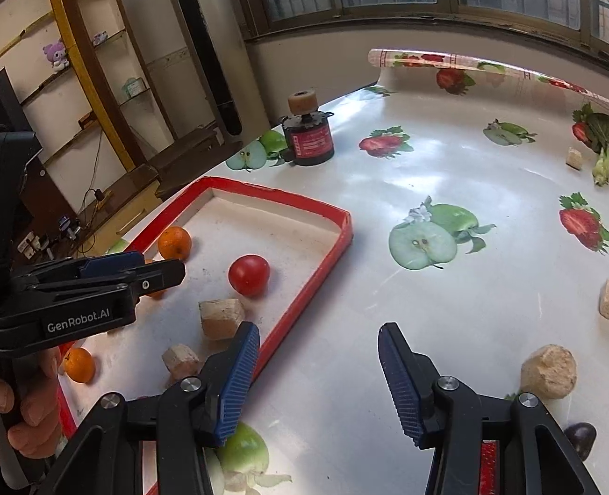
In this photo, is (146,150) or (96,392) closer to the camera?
(96,392)

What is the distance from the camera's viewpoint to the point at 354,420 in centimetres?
14.9

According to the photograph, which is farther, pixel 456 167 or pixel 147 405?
pixel 456 167

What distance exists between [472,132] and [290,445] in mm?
422

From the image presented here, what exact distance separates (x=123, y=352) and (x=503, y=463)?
282 millimetres

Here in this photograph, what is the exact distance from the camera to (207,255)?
272mm

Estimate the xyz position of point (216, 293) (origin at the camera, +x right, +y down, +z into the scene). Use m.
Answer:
(-0.076, 0.040, 0.238)

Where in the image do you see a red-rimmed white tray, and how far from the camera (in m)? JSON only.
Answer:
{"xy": [304, 209], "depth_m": 0.261}

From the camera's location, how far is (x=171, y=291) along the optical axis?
0.252 meters

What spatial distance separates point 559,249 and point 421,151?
0.667ft

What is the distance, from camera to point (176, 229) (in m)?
0.269

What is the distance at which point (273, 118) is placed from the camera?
211.2cm

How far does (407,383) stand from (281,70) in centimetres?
204.7

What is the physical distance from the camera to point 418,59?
373mm

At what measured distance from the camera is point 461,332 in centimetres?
16.8

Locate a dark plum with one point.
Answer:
(580, 439)

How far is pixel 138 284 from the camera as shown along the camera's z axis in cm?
14.2

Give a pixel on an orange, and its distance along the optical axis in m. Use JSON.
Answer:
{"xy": [174, 242], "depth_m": 0.261}

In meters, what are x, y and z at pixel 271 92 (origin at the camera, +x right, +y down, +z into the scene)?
(-0.255, -1.149, 1.907)

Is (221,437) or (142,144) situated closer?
(221,437)
